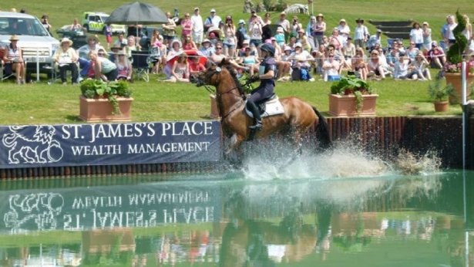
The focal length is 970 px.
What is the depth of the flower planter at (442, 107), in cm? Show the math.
Edge pixels: (433, 105), (448, 105)
Actual size ≈ 36.8 cm
Size in pixels = 448 - 433 = 15 px
Depth = focal length · actual size / size in pixels = 970 · 36.8 / 15 = 2379.7 cm
